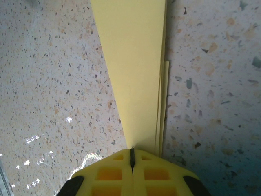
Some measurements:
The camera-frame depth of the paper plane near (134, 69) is eighty-six millimetres.
